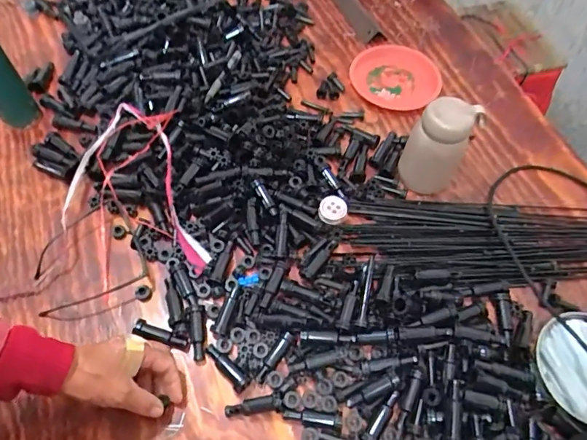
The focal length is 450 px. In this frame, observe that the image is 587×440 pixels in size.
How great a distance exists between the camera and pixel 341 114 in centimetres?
77.2

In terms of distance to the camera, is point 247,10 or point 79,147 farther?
point 247,10

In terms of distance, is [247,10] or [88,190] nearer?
[88,190]

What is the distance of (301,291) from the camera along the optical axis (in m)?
0.578

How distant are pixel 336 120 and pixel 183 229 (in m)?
0.320

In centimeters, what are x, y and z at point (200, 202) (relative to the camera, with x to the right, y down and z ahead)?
(-13.3, -2.4, 63.9)

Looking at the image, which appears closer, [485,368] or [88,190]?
[485,368]

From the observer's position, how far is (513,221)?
66.4 centimetres

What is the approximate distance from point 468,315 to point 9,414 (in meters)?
0.559

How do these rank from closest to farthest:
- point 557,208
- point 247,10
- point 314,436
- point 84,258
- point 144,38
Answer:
point 314,436, point 84,258, point 557,208, point 144,38, point 247,10

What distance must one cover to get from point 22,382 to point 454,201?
1.971 feet

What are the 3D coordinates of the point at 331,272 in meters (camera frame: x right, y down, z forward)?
(0.051, 0.069, 0.594)

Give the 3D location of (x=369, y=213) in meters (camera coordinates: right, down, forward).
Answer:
(0.113, -0.009, 0.663)

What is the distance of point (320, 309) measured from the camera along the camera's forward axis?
1.859ft

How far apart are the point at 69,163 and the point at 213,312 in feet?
1.114

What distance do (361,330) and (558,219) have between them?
37.2 cm

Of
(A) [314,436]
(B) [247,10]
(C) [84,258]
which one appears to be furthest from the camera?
(B) [247,10]

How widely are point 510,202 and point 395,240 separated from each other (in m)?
0.211

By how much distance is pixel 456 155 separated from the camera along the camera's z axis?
0.629 meters

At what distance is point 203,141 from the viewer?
67.2 cm

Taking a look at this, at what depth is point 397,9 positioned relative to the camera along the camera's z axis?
98.6 centimetres

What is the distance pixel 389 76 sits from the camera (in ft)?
2.763

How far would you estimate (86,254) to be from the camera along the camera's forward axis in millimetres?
621
